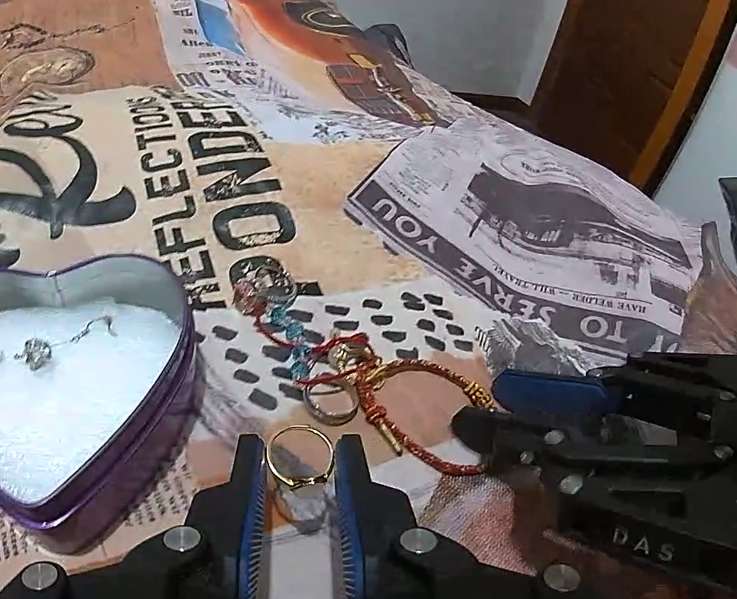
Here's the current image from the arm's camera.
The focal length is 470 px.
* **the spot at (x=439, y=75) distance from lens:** 185cm
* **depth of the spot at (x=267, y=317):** 20cm
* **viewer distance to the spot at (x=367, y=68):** 60cm
